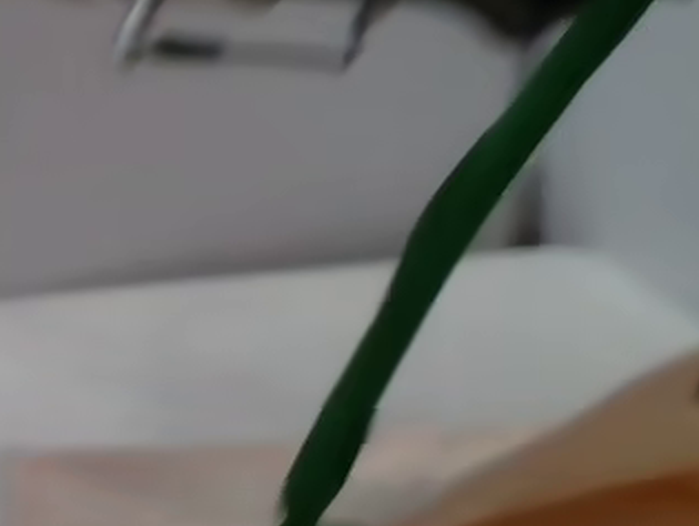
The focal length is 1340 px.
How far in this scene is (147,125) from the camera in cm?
88.3

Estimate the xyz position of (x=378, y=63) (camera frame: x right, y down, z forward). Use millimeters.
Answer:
(20, -137, 924)

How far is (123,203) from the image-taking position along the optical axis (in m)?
0.891

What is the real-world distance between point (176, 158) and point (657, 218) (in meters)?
0.318

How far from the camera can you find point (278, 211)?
928mm

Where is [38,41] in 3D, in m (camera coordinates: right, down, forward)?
(-0.197, -0.140, 0.853)

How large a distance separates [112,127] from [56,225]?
0.074 metres

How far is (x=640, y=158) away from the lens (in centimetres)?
89.7

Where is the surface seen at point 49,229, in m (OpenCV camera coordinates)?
(-0.197, -0.022, 0.880)

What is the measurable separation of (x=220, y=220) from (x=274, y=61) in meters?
0.114

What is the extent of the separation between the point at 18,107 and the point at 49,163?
0.131ft

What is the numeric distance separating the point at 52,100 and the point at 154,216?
0.331 ft

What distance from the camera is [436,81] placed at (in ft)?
3.094

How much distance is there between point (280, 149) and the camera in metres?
0.917

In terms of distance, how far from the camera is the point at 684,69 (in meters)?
0.830

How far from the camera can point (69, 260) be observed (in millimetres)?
887

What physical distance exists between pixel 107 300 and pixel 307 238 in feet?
0.534

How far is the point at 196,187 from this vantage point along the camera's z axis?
904 mm
